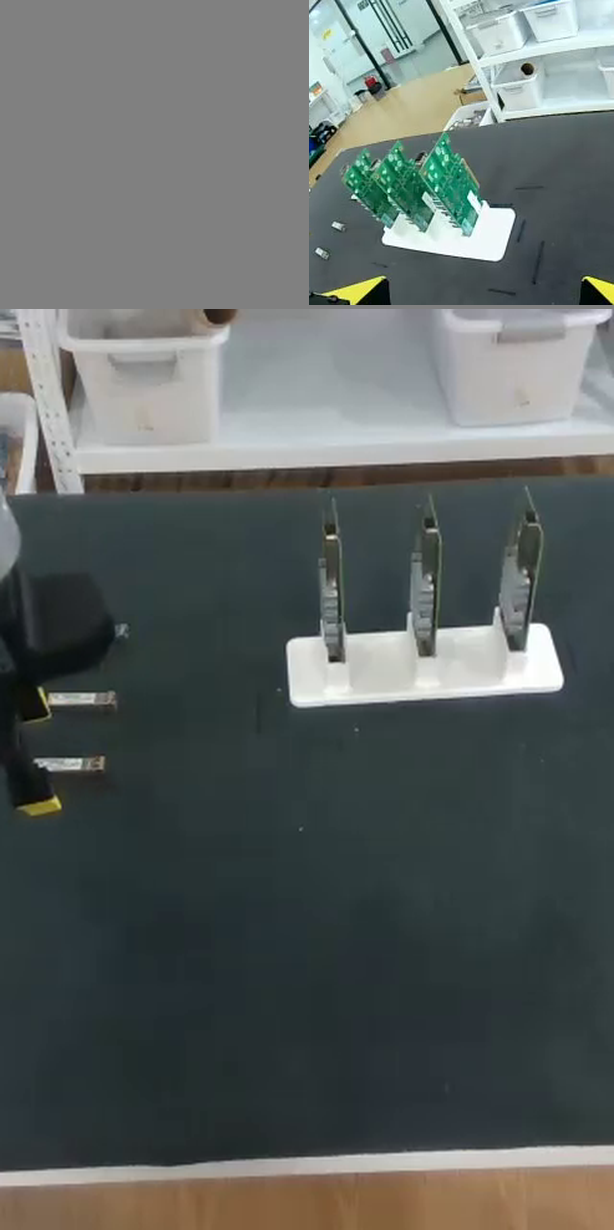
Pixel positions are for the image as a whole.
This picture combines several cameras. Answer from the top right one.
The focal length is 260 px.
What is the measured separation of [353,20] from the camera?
3699mm

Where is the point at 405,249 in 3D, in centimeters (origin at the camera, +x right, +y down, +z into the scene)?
(-9.2, 15.1, 39.0)

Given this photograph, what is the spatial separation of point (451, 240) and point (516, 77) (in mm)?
1458

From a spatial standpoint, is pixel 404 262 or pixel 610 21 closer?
pixel 404 262

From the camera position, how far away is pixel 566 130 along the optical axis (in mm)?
436

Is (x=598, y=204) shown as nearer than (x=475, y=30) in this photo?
Yes

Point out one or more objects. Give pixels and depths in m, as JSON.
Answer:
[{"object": "boards", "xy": [412, 186], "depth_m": 0.346}]

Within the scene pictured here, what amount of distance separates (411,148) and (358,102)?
4397 millimetres

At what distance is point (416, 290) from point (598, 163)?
31.7 centimetres

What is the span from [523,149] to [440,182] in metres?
0.214

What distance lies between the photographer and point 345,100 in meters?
4.628

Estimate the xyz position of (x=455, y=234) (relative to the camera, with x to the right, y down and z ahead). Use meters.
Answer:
(-0.010, 0.117, 0.365)

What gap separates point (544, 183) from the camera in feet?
1.200

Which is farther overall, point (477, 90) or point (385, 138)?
point (385, 138)

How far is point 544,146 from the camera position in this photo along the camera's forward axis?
16.88 inches

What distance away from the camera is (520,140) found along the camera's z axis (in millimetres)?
472

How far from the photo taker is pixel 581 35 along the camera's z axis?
1.255 metres

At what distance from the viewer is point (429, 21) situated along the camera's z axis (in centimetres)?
342.3
